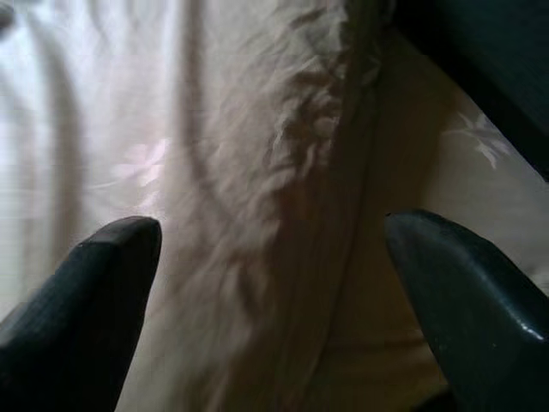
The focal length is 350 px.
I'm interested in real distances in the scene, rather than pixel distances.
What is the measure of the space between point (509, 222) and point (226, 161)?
0.283 metres

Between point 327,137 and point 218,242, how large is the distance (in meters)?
0.112

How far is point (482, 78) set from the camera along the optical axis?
390 mm

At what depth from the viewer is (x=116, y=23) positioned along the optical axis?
0.309m

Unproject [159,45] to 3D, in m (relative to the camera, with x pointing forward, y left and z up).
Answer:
(0.278, 0.093, 0.130)

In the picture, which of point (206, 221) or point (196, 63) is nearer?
point (206, 221)

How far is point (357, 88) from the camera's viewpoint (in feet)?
0.958

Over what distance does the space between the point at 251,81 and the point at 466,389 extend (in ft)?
0.728

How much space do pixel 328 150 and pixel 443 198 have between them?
0.165m

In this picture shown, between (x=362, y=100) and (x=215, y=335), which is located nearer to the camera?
(x=215, y=335)

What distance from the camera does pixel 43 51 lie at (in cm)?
29.9

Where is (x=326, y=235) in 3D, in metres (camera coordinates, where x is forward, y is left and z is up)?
(0.242, -0.036, -0.022)

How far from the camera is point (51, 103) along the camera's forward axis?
263mm

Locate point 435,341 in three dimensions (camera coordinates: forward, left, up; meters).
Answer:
(0.080, -0.038, -0.032)

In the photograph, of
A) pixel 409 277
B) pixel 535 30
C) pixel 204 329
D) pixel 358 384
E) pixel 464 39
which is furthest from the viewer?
pixel 464 39

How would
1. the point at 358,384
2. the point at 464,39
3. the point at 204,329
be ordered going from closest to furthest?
the point at 204,329
the point at 358,384
the point at 464,39

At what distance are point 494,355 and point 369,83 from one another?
1.036ft

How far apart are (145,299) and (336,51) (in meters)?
0.245

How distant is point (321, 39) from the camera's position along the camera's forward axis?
267 millimetres

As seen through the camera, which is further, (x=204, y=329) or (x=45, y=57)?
(x=45, y=57)

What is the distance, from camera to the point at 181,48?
26.9 centimetres

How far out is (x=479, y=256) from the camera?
0.067 metres

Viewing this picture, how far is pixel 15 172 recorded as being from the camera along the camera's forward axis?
231 millimetres
